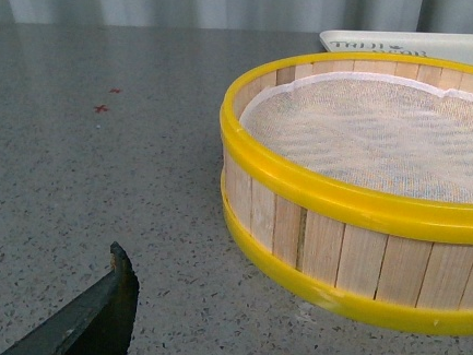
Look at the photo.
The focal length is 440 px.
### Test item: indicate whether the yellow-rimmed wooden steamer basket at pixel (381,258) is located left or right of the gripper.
right

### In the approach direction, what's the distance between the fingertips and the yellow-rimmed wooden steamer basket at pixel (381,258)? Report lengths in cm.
6.4

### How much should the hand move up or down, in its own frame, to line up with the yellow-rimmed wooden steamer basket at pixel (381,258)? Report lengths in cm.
down 4.6

